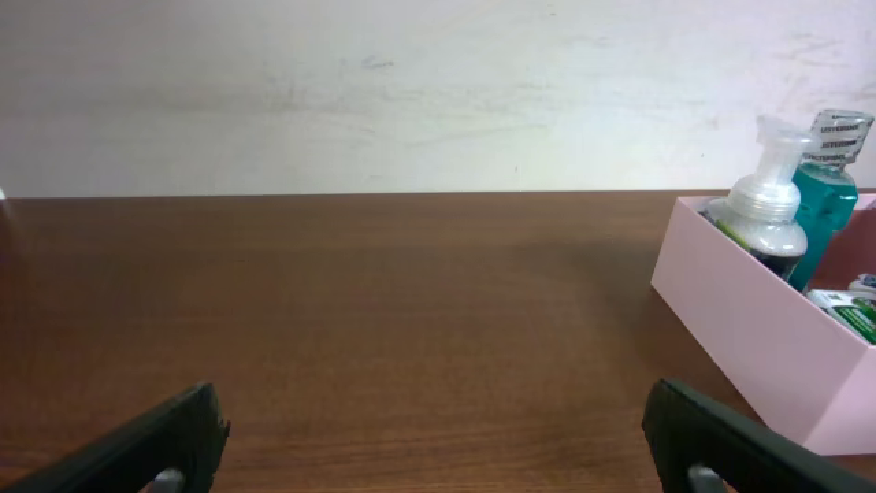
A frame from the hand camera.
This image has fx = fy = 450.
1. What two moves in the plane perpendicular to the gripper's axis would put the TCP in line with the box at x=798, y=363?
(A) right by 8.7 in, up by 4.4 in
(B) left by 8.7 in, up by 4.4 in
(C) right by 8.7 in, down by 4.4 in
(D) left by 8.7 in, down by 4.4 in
C
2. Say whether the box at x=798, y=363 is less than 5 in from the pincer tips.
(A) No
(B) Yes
A
